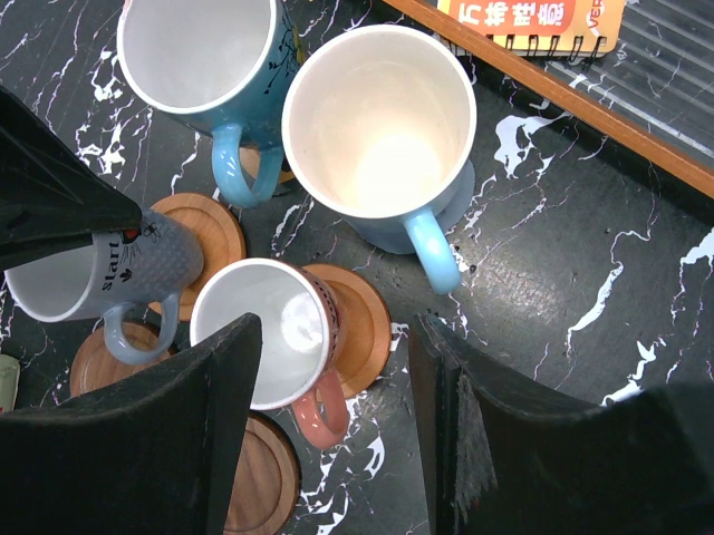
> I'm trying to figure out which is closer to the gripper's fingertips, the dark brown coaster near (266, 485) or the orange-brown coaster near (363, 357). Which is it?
orange-brown coaster
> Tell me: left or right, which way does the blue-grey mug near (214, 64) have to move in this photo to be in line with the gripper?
right
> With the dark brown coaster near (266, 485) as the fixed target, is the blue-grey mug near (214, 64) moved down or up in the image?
down
